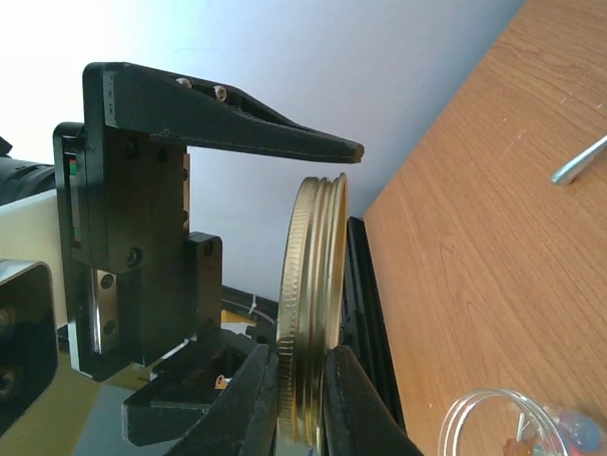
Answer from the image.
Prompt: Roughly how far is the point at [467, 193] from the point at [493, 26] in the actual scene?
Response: Around 25.9 cm, point to point.

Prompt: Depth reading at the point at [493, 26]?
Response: About 52.0 cm.

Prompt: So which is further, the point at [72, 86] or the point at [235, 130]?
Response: The point at [72, 86].

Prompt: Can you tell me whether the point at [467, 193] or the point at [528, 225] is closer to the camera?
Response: Pretty sure it's the point at [528, 225].

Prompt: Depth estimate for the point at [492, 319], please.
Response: Estimated at 33.6 cm.

